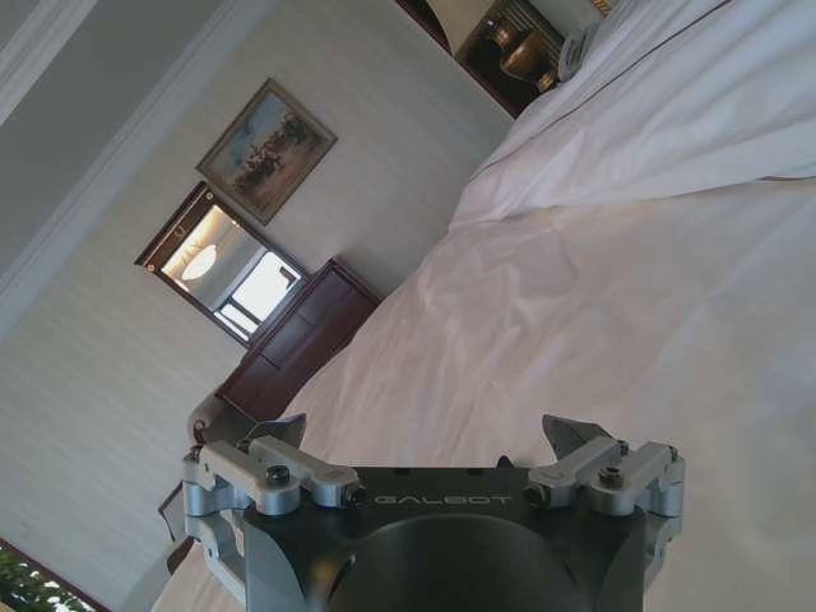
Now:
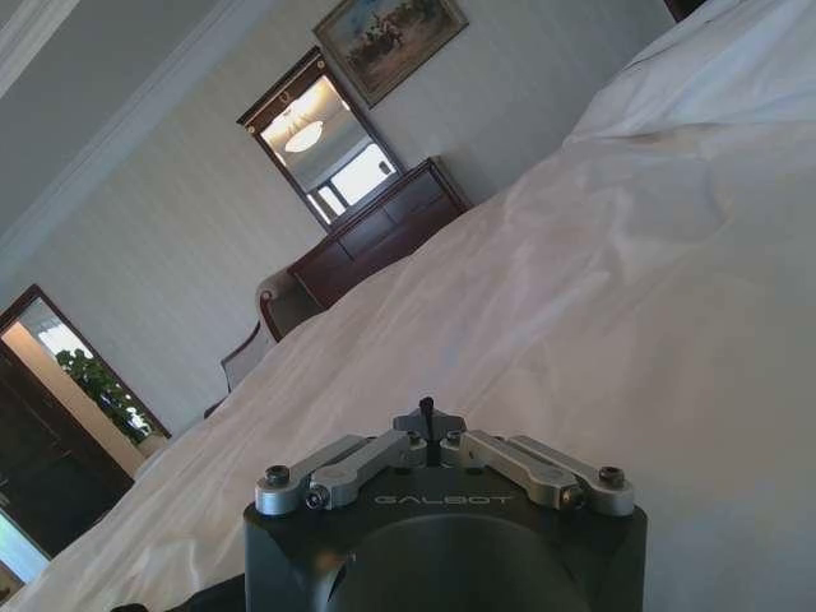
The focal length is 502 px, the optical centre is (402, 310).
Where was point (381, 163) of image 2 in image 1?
[283, 272]
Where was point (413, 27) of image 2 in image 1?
[289, 150]
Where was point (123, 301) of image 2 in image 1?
[33, 474]
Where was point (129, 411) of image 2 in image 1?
[51, 601]
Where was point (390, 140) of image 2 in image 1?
[289, 250]
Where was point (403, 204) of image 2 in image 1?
[316, 306]
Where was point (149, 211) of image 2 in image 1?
[52, 370]
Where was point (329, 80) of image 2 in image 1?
[220, 209]
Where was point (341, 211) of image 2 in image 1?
[251, 325]
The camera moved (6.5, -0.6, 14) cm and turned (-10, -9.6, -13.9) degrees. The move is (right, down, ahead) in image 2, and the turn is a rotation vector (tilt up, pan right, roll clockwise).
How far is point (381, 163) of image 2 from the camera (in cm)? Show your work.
Same point in image 1: (283, 272)
Lens distortion: small
Corrected for the turn = (283, 272) rotated by (10, 9.6, 13.9) degrees = (389, 166)
Parallax in x = 389 - 381 = 8 px, too small to triangulate
Depth by eye ≈ 333.6 cm
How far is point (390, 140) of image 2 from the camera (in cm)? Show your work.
Same point in image 1: (289, 250)
Lens distortion: small
Corrected for the turn = (289, 250) rotated by (10, 9.6, 13.9) degrees = (400, 145)
Parallax in x = 400 - 390 = 10 px
Pixels from centre = 400 - 402 = -2 px
Depth = (focal length × move right - pixels from centre × move ahead) / parallax = (502 × 6.5 - (-2) × 14) / 10 = (3263 - (-28)) / 10 = 3291 / 10 = 329.1 cm
